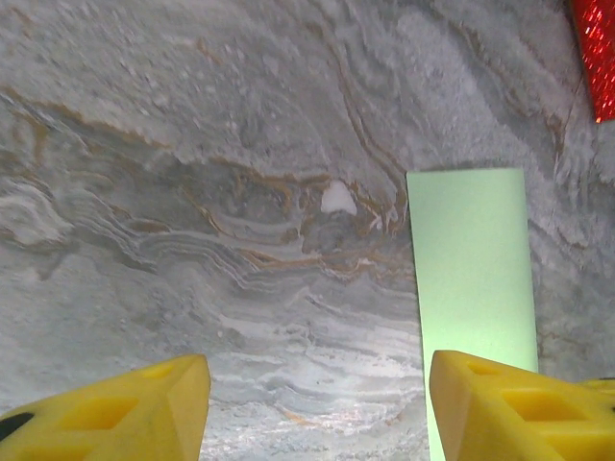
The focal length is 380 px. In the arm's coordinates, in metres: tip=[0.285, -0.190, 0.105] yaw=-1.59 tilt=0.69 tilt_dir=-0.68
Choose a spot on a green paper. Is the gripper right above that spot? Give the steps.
Green paper: at (468, 215)
Where the gripper would land: (229, 321)
Offset right in the picture ≈ 0.152 m
Offset up in the picture ≈ 0.057 m
Picture right, in the arm's axes = (cos(yaw), sin(yaw)) = (cos(-1.59), sin(-1.59)) = (-0.019, -1.000)
Picture up, in the arm's axes = (-sin(yaw), cos(yaw)) = (1.000, -0.019)
Move = offset right * picture right + offset up * picture up = 0.152 * (-0.019, -1.000) + 0.057 * (1.000, -0.019) = (0.054, -0.153) m
Target = tip + move = (0.285, -0.190) + (0.054, -0.153) = (0.339, -0.343) m
Distance to move = sqrt(0.054^2 + (-0.153)^2) = 0.162 m
Lined up (within 0.02 m)? 0.162 >= 0.02, so no
